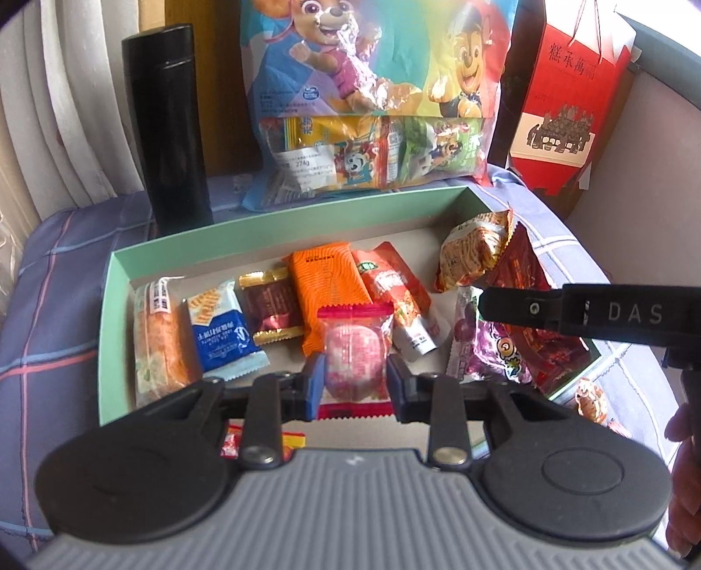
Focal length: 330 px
Out of the shrimp-cracker packet near (389, 289) and the pink round-candy packet near (356, 347), the one further from the camera is the shrimp-cracker packet.
The shrimp-cracker packet near (389, 289) lies at a distance from the point at (228, 261) of about 6.0 inches.
Measured from the camera, the noodle-snack bag near (476, 250) is 10.4 inches away.
The 3D distance between the noodle-snack bag near (476, 250) and the green box near (281, 228) comes to 6.9 inches.
Of the point at (180, 360) and the point at (473, 29), nearest the camera position is the point at (180, 360).
A straight line from the pink round-candy packet near (356, 347) to the point at (341, 189) would be 10.2 inches long.
The green box near (281, 228) sits 11.4 inches from the camera.
